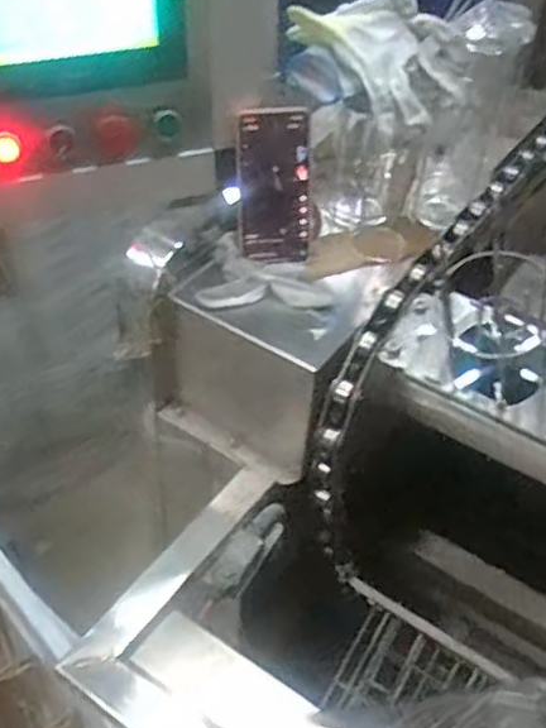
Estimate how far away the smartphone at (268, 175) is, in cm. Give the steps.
Edges: (272, 107), (274, 262)
Physical size across the line of sight: about 16.4 cm
Size in the image = sqrt((274 - 272)^2 + (262 - 107)^2) = 155 px
Focal length: about 790 px
Depth = focal length * physical size / size in the image = 790 * 16.4 / 155 = 83.6 cm
